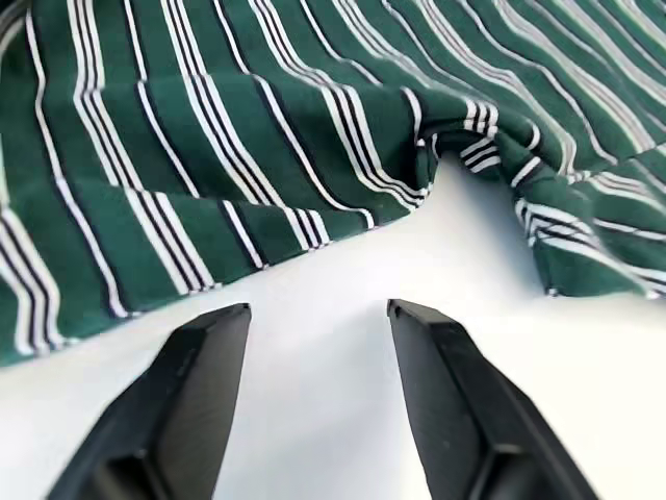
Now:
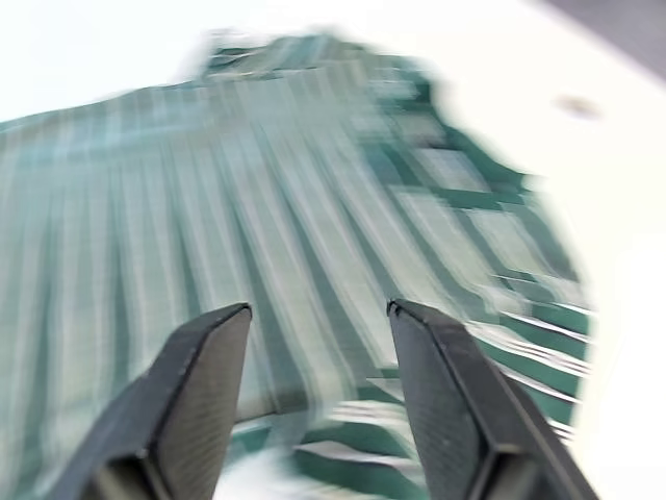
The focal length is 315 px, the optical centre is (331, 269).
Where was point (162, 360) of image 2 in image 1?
on the gripper
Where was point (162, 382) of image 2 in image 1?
on the gripper
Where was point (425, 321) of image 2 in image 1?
on the gripper
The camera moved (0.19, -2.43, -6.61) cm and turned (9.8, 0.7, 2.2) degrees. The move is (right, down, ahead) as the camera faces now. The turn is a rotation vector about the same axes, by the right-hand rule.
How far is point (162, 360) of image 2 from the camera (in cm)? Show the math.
Match in image 1: it moves with the camera, so can't triangulate
Depth: about 6.7 cm
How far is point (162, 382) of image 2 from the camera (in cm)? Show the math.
Match in image 1: it moves with the camera, so can't triangulate
Depth: about 6.1 cm
